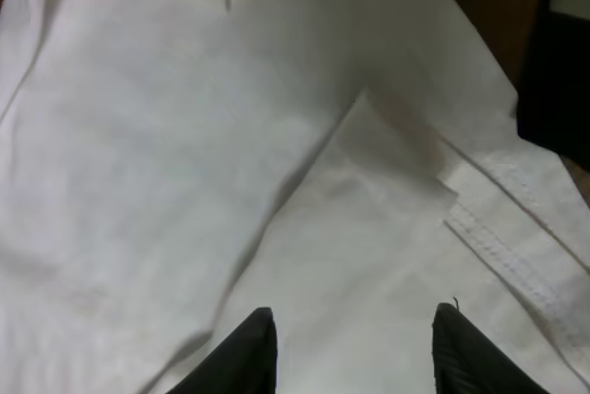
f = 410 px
left or right the white cloth located at (147, 102)	Left
vertical aim offset for the white cloth located at (147, 102), gripper frame	Up by 34 mm
fingertips to the white cloth located at (147, 102) along approach axis	92 mm
